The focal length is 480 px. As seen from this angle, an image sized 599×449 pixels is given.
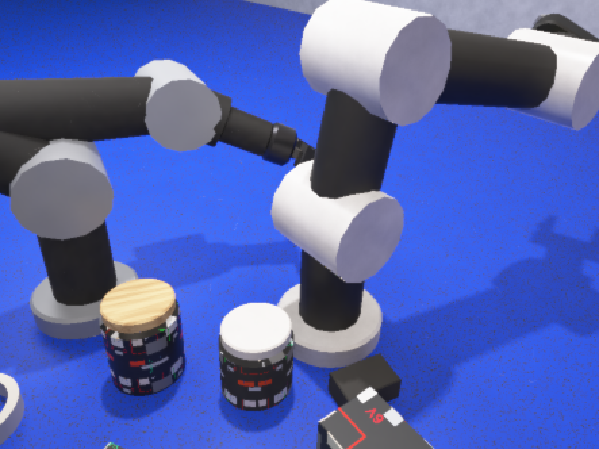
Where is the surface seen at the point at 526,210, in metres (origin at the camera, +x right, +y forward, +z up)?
(0.477, 0.969, 0.030)

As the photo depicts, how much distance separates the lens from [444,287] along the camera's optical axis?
74.9cm

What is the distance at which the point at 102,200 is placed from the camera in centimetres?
57.3

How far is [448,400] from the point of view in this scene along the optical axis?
56.9 cm

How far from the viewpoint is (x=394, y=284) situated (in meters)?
0.753

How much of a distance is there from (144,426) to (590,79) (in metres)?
0.651

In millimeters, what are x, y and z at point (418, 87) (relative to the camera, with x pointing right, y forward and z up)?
(120, 468, 138)

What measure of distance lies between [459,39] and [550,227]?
1.860 ft

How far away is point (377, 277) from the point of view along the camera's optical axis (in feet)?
2.515

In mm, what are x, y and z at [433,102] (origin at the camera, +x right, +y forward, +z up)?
(143, 495, 130)

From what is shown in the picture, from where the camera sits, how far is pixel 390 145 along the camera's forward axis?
51.2cm

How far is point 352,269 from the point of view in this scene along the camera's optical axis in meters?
0.536

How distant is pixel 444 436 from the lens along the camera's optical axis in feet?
1.740

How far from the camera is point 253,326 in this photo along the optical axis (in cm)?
53.6
